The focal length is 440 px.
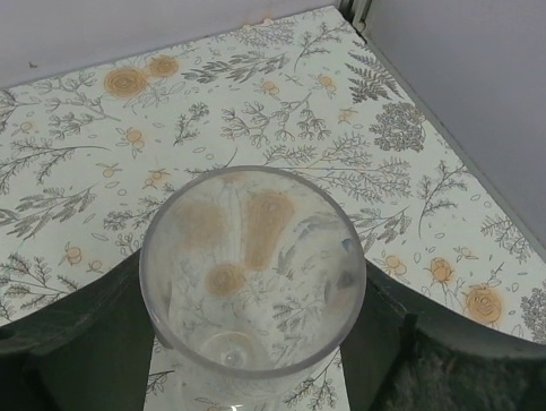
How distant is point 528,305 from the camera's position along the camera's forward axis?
35.2cm

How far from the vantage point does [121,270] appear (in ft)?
0.388

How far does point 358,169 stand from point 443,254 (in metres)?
0.099

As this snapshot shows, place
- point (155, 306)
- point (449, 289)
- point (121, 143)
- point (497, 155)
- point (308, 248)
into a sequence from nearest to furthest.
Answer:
point (155, 306)
point (308, 248)
point (449, 289)
point (121, 143)
point (497, 155)

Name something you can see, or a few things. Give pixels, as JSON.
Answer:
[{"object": "upright clear wine glass", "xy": [251, 254]}]

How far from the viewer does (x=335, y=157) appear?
1.307 ft

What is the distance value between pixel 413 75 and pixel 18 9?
15.99 inches

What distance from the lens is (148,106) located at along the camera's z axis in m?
0.399

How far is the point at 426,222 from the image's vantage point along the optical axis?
1.237ft

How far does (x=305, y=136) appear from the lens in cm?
40.6

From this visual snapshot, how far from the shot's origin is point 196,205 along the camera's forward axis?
12.3 cm

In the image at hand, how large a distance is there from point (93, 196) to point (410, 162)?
0.277 m

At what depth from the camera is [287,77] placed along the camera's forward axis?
0.441 m

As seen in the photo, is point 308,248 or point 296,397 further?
point 296,397

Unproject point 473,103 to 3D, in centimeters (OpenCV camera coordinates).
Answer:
(20.2, -10.3, 45.5)

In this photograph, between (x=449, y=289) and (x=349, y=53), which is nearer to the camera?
(x=449, y=289)

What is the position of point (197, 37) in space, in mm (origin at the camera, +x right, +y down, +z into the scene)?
(-80, -177, 463)

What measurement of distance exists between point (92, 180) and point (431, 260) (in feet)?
0.924
